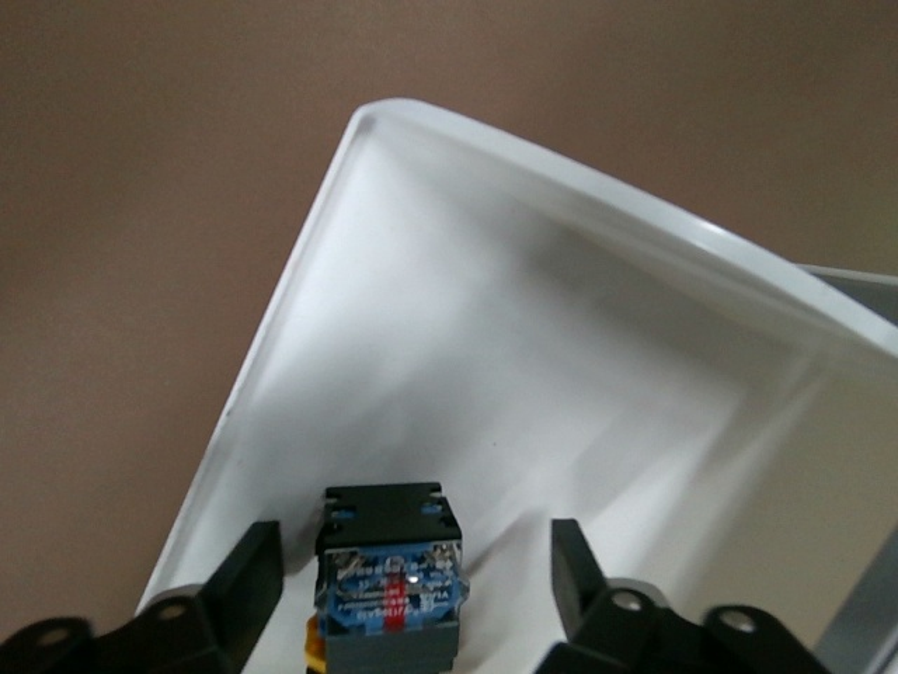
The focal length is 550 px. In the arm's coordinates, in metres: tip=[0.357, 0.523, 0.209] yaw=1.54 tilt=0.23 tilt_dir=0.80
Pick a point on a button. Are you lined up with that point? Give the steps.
Button: pixel (389, 582)
Where the gripper would land: (416, 536)
Gap right in the image ≈ -0.010 m
Gap up in the image ≈ 0.010 m, after correcting for the viewing angle (in raw pixels, the point is below the landing spot)
Image right, in the arm's axes = (cos(yaw), sin(yaw)) = (cos(1.54), sin(1.54)) = (0.031, 1.000)
Image up, in the arm's axes = (-sin(yaw), cos(yaw)) = (-1.000, 0.031)
Move = gap right × image right + gap up × image up = -0.010 × (0.031, 1.000) + 0.010 × (-1.000, 0.031) = (-0.010, -0.010) m
Target = tip + move = (0.357, 0.523) + (-0.010, -0.010) = (0.347, 0.513) m
Distance to move = √((-0.010)² + (-0.010)²) = 0.014 m
Lined up (within 0.02 m)? 0.014 < 0.02, so yes
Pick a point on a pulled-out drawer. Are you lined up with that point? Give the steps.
Pulled-out drawer: pixel (463, 353)
Where the gripper would land: (416, 536)
Gap right in the image ≈ 0.013 m
Gap up in the image ≈ 0.057 m
Image right, in the arm's axes = (cos(yaw), sin(yaw)) = (cos(1.54), sin(1.54)) = (0.031, 1.000)
Image up, in the arm's axes = (-sin(yaw), cos(yaw)) = (-1.000, 0.031)
Move = gap right × image right + gap up × image up = 0.013 × (0.031, 1.000) + 0.057 × (-1.000, 0.031) = (-0.057, 0.015) m
Target = tip + move = (0.357, 0.523) + (-0.057, 0.015) = (0.300, 0.538) m
Distance to move = √((-0.057)² + 0.015²) = 0.059 m
Lined up (within 0.02 m)? 0.059 ≥ 0.02, so no
